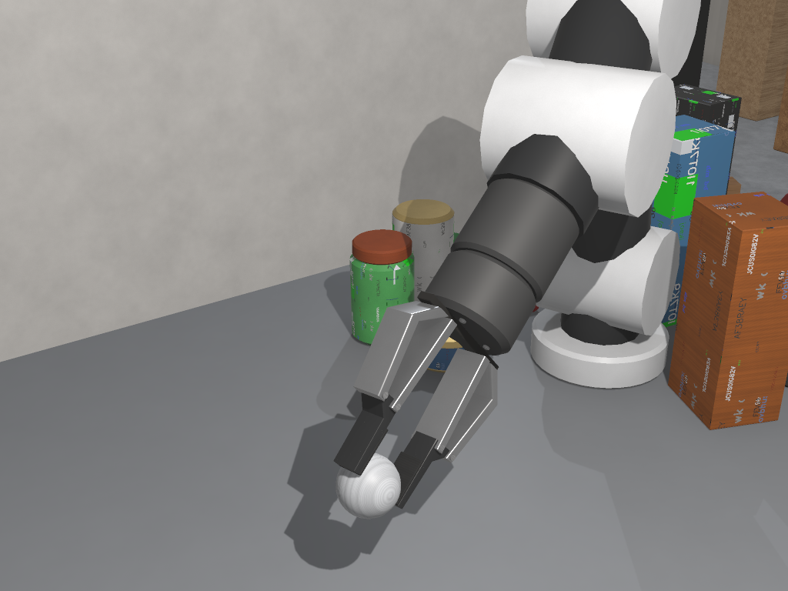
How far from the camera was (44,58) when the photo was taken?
47.21 inches

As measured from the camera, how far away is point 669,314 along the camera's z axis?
1033mm

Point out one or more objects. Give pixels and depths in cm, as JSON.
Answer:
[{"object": "jar", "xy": [378, 278], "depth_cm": 96.2}]

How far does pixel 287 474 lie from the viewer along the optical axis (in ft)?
2.650

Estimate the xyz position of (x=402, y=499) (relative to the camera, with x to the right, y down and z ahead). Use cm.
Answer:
(0.6, 13.5, 64.1)

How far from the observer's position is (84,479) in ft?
2.634

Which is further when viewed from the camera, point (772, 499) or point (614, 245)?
point (614, 245)

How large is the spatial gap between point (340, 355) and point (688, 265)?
35.3 cm

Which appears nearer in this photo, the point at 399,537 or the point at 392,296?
the point at 399,537

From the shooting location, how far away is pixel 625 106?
65.3 cm

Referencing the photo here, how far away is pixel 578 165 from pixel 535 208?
46 mm

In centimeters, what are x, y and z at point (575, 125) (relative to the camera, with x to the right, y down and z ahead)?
(12.5, -11.7, 66.6)

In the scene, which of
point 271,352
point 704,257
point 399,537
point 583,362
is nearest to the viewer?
point 399,537

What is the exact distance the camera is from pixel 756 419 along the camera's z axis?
869 mm

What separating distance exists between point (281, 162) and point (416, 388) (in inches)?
24.59

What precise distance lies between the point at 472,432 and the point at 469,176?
3.432 feet

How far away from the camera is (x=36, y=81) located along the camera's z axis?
1204 mm

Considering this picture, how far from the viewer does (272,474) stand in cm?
80.8
